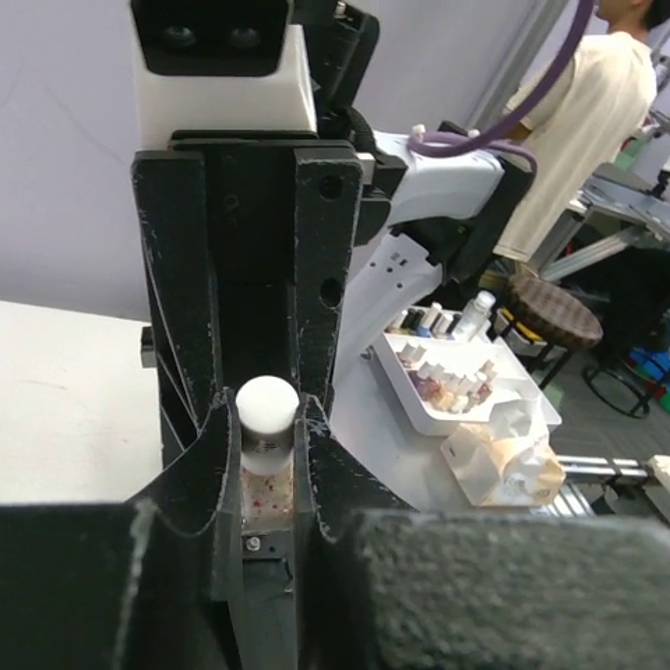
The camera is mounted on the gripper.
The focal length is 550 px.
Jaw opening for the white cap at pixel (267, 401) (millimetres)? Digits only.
15
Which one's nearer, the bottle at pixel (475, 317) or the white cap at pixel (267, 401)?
white cap
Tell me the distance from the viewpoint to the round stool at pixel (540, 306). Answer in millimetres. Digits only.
1550
